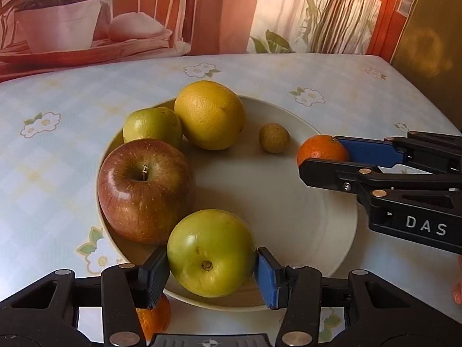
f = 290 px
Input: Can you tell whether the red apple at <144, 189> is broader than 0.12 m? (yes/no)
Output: no
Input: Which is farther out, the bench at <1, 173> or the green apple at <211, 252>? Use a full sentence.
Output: Ranking the bench at <1, 173> and the green apple at <211, 252> by depth, the farther comes out as the bench.
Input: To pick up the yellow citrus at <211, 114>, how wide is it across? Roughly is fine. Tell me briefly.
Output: The yellow citrus at <211, 114> is roughly 0.06 m across.
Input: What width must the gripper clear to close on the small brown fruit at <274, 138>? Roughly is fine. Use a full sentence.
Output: To grasp the small brown fruit at <274, 138>, the gripper must open about 0.03 m.
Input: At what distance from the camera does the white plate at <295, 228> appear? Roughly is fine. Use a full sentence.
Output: From the lens, the white plate at <295, 228> is about 0.20 m away.
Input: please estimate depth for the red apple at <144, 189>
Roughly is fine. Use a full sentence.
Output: From the lens, the red apple at <144, 189> is about 0.15 m away.
